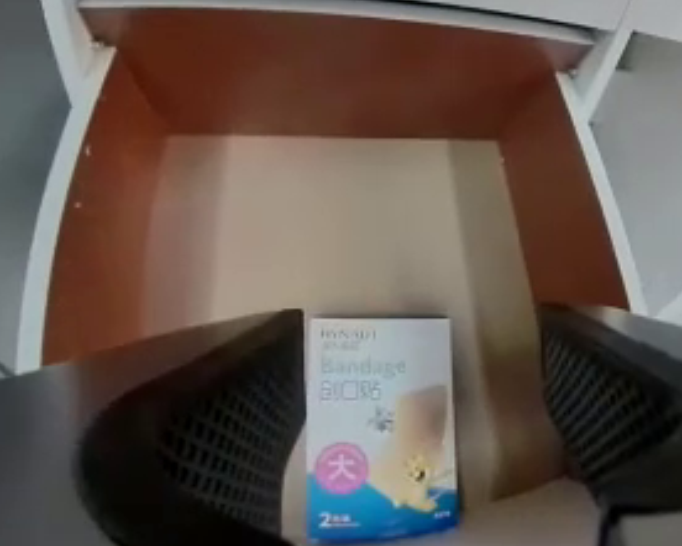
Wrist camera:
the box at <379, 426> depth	9.2 inches.
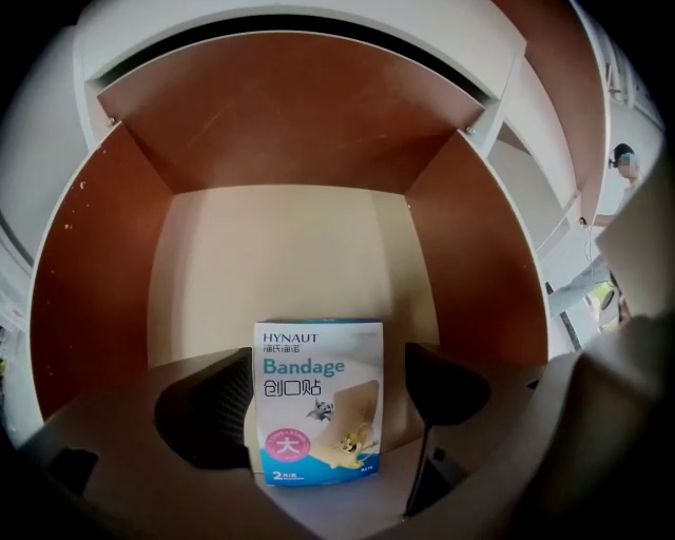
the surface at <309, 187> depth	6.1 inches.
